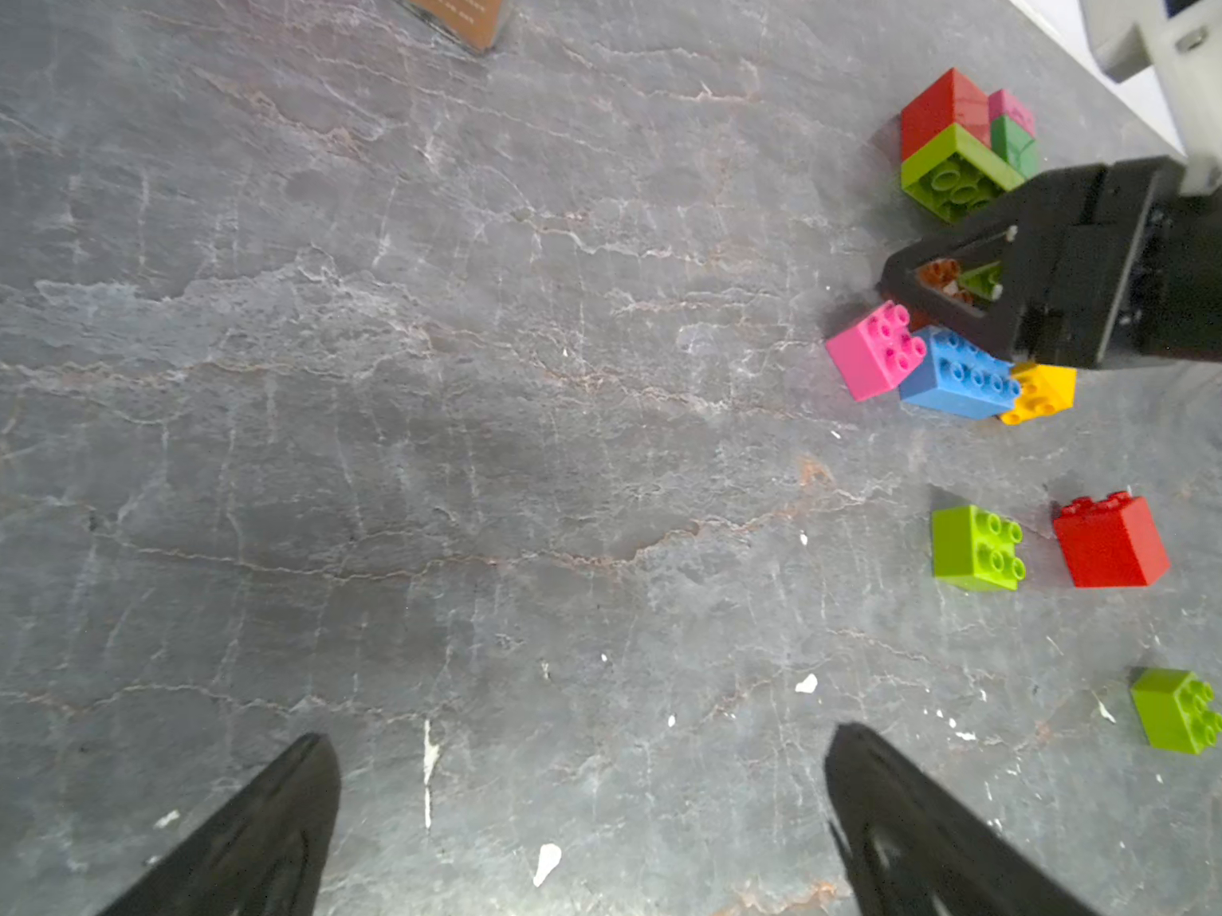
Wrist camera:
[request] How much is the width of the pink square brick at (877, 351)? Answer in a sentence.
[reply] To fit around the pink square brick at (877, 351), the fingers should spread 1.4 in.
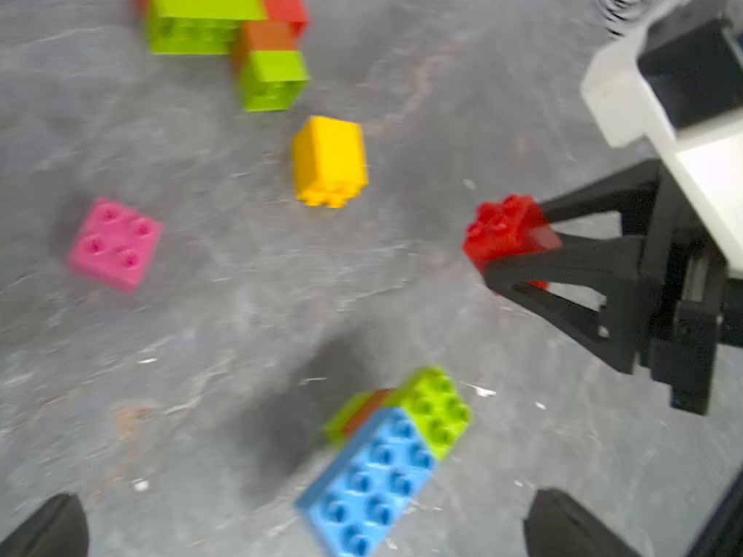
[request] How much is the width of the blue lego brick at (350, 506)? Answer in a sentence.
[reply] To fit around the blue lego brick at (350, 506), the fingers should spread 1.4 in.
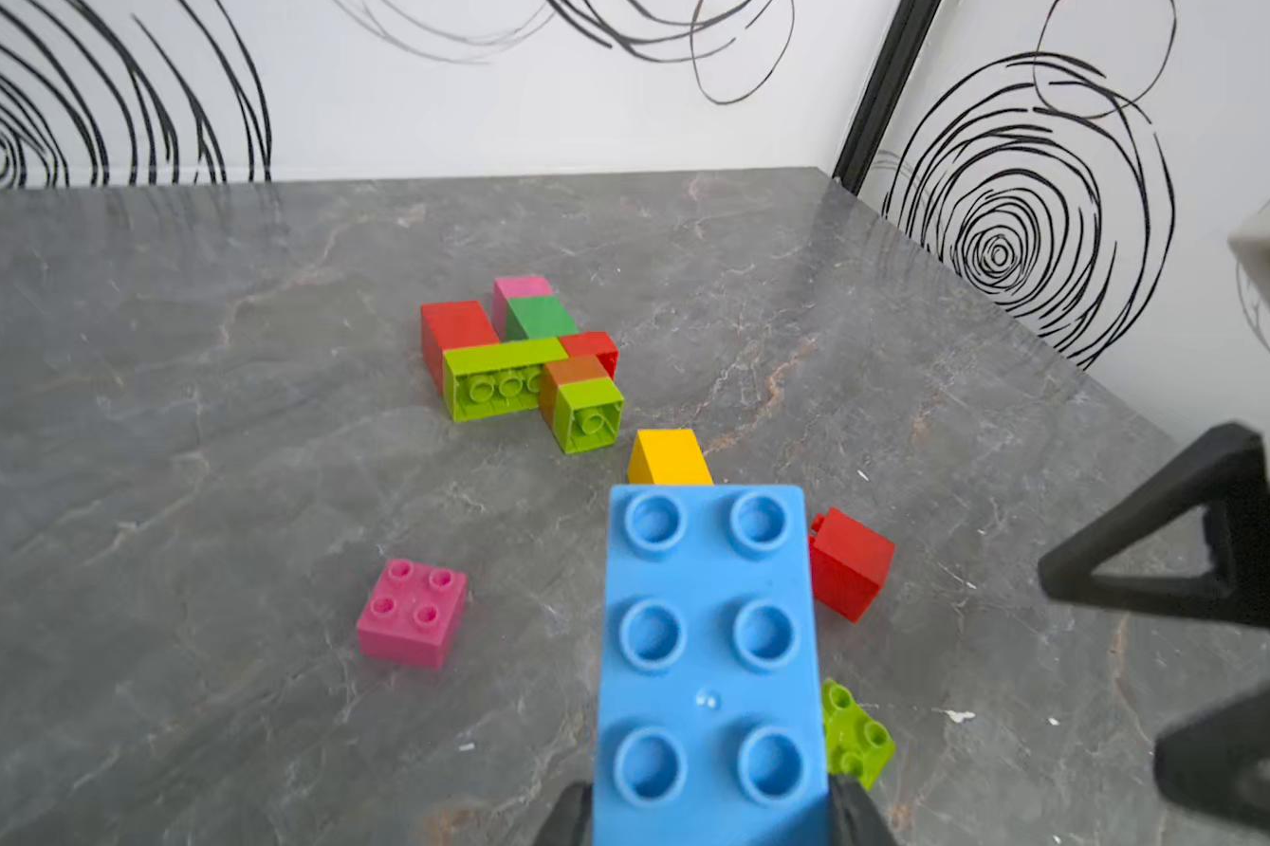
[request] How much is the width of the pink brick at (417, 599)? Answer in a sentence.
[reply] To fit around the pink brick at (417, 599), the fingers should spread 1.4 in.
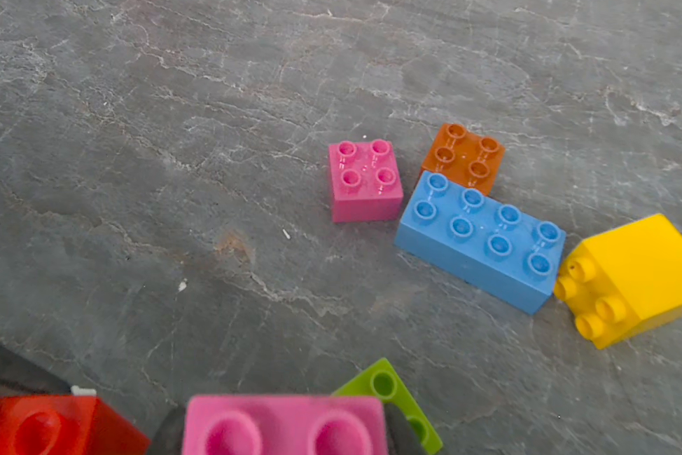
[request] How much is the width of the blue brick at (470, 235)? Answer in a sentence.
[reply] To fit around the blue brick at (470, 235), the fingers should spread 1.4 in.
